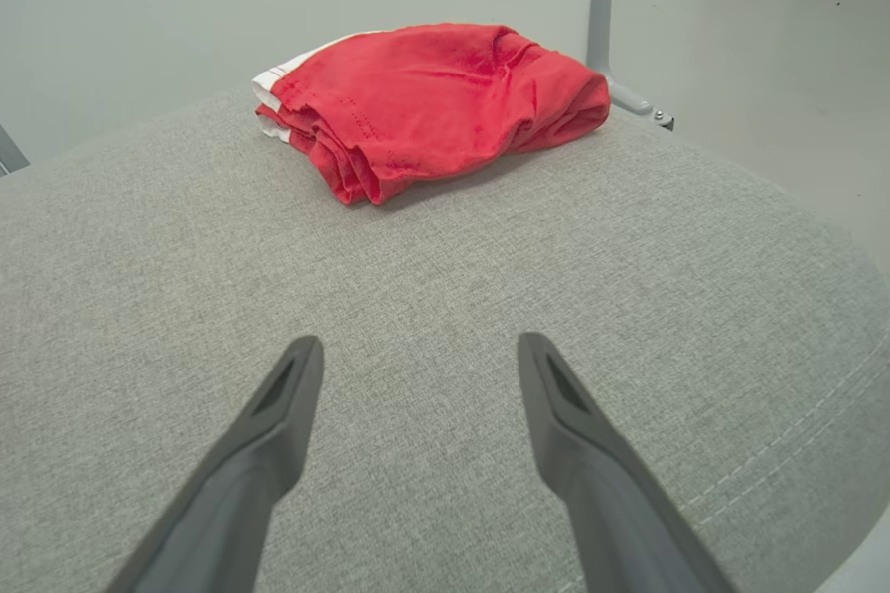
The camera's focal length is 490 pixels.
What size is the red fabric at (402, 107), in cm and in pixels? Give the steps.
Actual span ~ 16.6 cm
Endpoints: (292, 144), (564, 55)
Span in the image = sqrt((564 - 292)**2 + (144 - 55)**2) = 286 px
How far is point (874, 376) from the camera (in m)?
0.182
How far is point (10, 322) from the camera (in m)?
0.231
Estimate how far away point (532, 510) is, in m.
0.156
